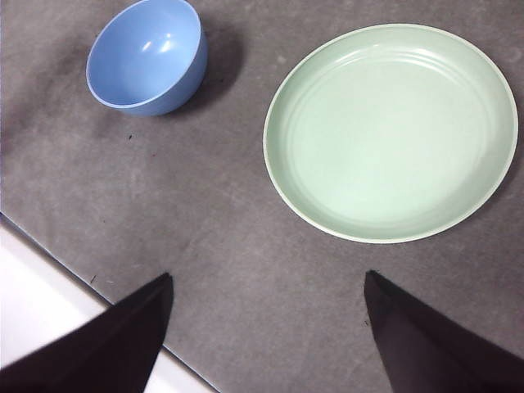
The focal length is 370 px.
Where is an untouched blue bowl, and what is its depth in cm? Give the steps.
Position in the image: (148, 57)
Endpoints: (88, 57), (206, 57)
Span in pixels = 206 - 88 = 118 px
Actual span ≈ 12.9 cm
Distance from the camera = focal length * actual span / span in pixels = 370 * 12.9 / 118 = 40.4 cm
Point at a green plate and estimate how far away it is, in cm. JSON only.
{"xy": [390, 130], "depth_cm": 32.7}
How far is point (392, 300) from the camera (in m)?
0.099
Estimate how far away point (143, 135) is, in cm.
41.2
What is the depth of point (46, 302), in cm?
37.5
